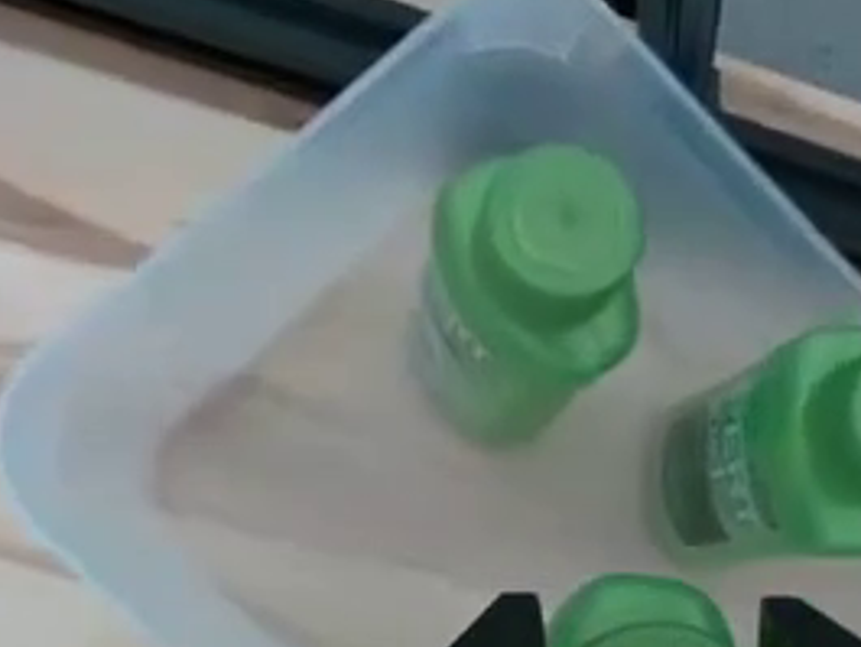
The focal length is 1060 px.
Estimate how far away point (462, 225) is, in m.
0.15
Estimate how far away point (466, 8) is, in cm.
17.7
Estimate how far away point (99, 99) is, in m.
0.23
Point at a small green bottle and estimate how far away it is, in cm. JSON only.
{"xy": [846, 434], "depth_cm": 14.6}
